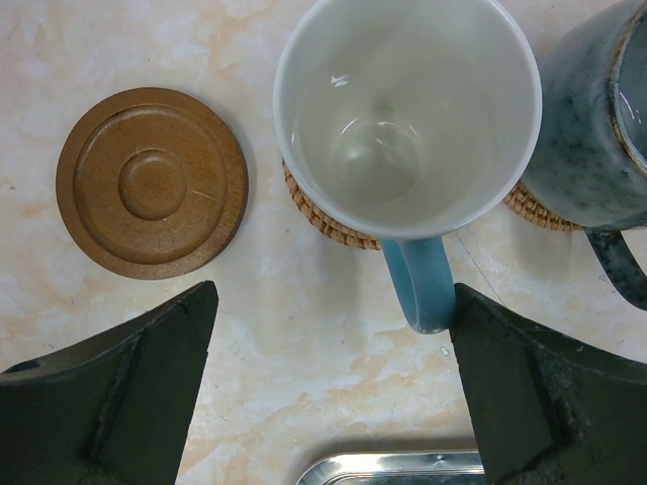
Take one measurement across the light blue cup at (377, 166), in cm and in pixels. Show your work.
Physical size ≈ 7.1 cm
Opposite edges: (288, 166), (525, 166)
Size in pixels = 525 − 288 = 237 px
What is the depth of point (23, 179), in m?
0.235
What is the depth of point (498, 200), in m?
0.117
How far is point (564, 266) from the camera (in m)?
0.225
